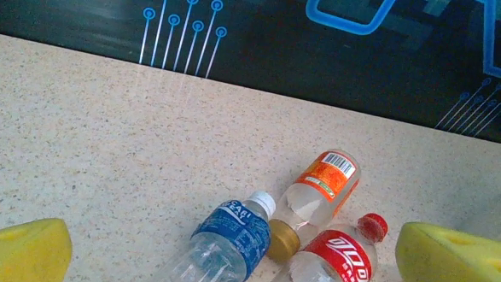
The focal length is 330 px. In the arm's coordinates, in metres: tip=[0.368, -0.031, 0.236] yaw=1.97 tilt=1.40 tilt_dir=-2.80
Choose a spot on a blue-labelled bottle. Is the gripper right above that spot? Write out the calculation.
Blue-labelled bottle: at (227, 241)
Where the gripper would land: below the picture
Gap right in the picture ≈ 0.049 m
Gap up in the picture ≈ 0.101 m
Picture right, in the arm's axes = (cos(yaw), sin(yaw)) = (cos(1.97), sin(1.97)) = (-0.389, 0.921)
Picture up, in the arm's axes = (-sin(yaw), cos(yaw)) = (-0.921, -0.389)
Move = gap right · picture right + gap up · picture up = 0.049 · (-0.389, 0.921) + 0.101 · (-0.921, -0.389) = (-0.112, 0.006) m
New position = tip + move = (0.368, -0.031) + (-0.112, 0.006) = (0.256, -0.025) m
Length of the move = √((-0.112)² + 0.006²) = 0.112 m
Lined up (within 0.02 m)? 0.112 ≥ 0.02, so no
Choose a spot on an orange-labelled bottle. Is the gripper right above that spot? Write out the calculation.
Orange-labelled bottle: at (324, 184)
Where the gripper would land: below the picture
Gap right in the picture ≈ 0.159 m
Gap up in the picture ≈ 0.194 m
Picture right, in the arm's axes = (cos(yaw), sin(yaw)) = (cos(1.97), sin(1.97)) = (-0.389, 0.921)
Picture up, in the arm's axes = (-sin(yaw), cos(yaw)) = (-0.921, -0.389)
Move = gap right · picture right + gap up · picture up = 0.159 · (-0.389, 0.921) + 0.194 · (-0.921, -0.389) = (-0.241, 0.071) m
New position = tip + move = (0.368, -0.031) + (-0.241, 0.071) = (0.127, 0.040) m
Length of the move = √((-0.241)² + 0.071²) = 0.251 m
Lined up (within 0.02 m)? 0.251 ≥ 0.02, so no
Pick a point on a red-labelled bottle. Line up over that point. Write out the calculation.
Red-labelled bottle: at (331, 266)
Where the gripper would land: below the picture
Gap right in the picture ≈ 0.144 m
Gap up in the picture ≈ 0.098 m
Picture right, in the arm's axes = (cos(yaw), sin(yaw)) = (cos(1.97), sin(1.97)) = (-0.389, 0.921)
Picture up, in the arm's axes = (-sin(yaw), cos(yaw)) = (-0.921, -0.389)
Move = gap right · picture right + gap up · picture up = 0.144 · (-0.389, 0.921) + 0.098 · (-0.921, -0.389) = (-0.146, 0.095) m
New position = tip + move = (0.368, -0.031) + (-0.146, 0.095) = (0.222, 0.064) m
Length of the move = √((-0.146)² + 0.095²) = 0.174 m
Lined up before moving (within 0.02 m)? 0.174 ≥ 0.02, so no
